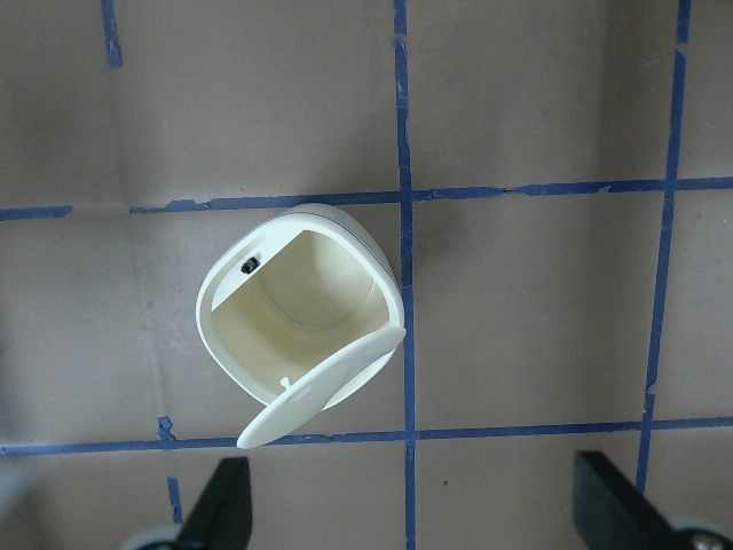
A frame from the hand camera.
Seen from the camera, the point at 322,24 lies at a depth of 17.3 inches.
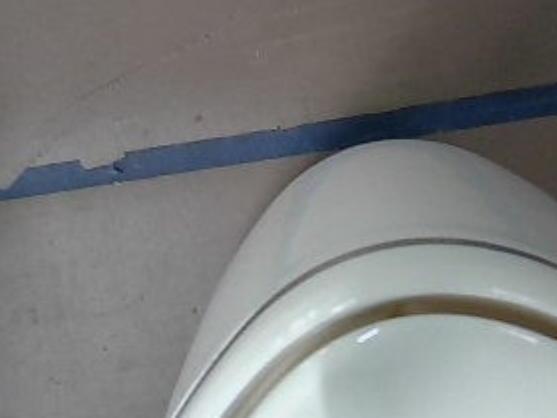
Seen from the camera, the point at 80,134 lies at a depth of 12.1 inches.
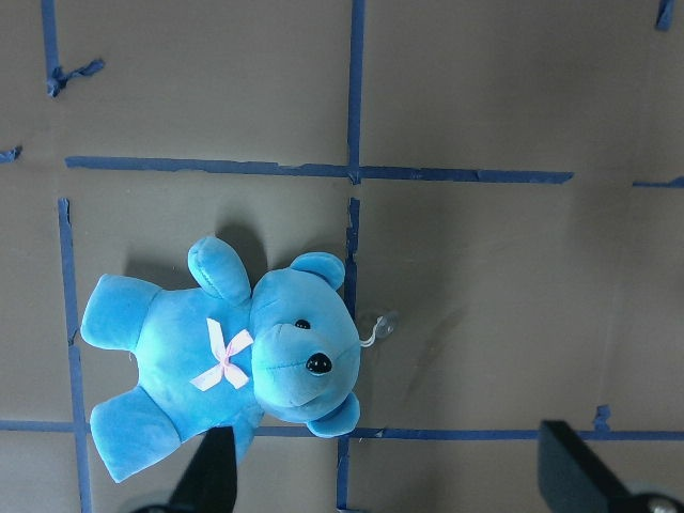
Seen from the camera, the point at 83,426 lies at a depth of 17.8 inches.
